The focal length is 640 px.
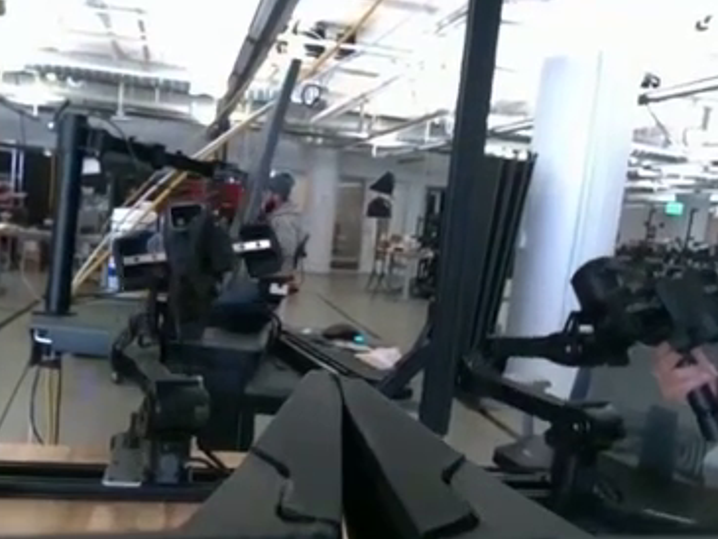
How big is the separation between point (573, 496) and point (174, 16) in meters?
4.672

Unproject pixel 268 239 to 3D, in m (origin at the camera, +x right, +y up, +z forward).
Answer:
(-0.107, 0.035, 0.738)

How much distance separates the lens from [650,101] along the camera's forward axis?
15.595ft

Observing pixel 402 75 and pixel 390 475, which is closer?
pixel 390 475

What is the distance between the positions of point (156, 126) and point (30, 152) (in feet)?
3.240

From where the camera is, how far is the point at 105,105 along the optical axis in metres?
4.831

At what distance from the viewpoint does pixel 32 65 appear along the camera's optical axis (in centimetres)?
465.8

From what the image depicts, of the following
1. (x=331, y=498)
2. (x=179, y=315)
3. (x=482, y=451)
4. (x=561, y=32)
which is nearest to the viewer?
(x=331, y=498)

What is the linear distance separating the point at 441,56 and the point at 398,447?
4.959 meters

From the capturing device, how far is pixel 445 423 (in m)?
0.883

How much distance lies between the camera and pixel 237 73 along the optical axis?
14.924ft

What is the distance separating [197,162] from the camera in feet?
4.435

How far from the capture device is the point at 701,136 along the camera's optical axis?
191.10 inches

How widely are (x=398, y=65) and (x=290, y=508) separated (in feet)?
16.226

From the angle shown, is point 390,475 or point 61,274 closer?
point 390,475

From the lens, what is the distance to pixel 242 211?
751 mm

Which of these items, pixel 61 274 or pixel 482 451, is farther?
pixel 61 274

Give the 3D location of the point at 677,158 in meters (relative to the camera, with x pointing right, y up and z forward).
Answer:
(2.296, 0.805, 4.938)

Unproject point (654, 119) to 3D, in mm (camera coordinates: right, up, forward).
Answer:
(2086, 1072, 4842)

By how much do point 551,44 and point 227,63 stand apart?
2358mm

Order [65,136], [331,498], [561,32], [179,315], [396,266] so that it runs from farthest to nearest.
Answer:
[396,266] → [561,32] → [65,136] → [179,315] → [331,498]

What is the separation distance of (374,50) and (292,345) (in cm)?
379.1

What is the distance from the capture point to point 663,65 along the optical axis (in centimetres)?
454.9
